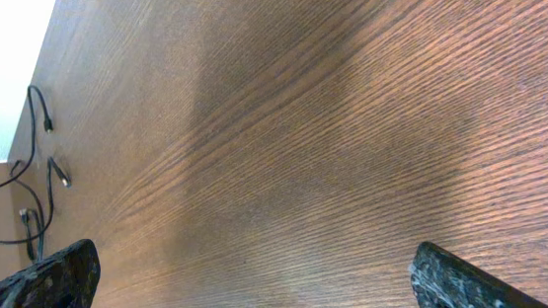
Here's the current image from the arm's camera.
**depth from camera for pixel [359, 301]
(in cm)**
17.6 centimetres

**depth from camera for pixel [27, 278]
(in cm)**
6.6 centimetres

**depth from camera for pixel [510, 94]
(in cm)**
12.7 centimetres

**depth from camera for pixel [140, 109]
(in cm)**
32.8 centimetres

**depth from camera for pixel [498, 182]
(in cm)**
13.2 centimetres

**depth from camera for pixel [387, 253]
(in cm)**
16.4 centimetres

